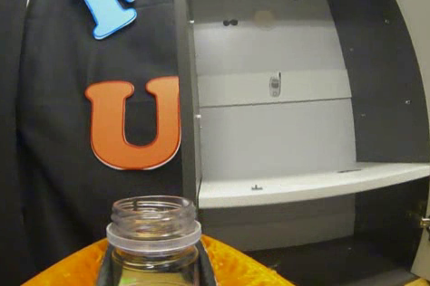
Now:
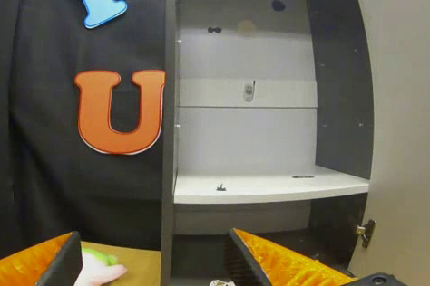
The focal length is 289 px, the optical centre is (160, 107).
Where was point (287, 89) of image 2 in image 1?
[315, 79]
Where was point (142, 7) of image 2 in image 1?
[153, 14]
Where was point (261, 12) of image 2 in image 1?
[278, 1]
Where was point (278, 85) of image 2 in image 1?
[306, 76]
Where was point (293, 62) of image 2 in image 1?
[319, 51]
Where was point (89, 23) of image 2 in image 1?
[98, 34]
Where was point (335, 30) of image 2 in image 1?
[358, 10]
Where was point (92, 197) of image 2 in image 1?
[108, 218]
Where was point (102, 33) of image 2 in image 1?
[112, 43]
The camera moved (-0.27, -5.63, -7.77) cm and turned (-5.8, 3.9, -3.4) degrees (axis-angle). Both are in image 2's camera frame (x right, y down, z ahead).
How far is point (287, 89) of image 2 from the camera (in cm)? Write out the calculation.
Match in image 1: (315, 79)
Lens distortion: too large to triangulate
Depth: about 65.4 cm
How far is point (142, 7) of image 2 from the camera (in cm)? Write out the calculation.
Match in image 1: (153, 14)
Lens distortion: too large to triangulate
Depth: about 96.5 cm
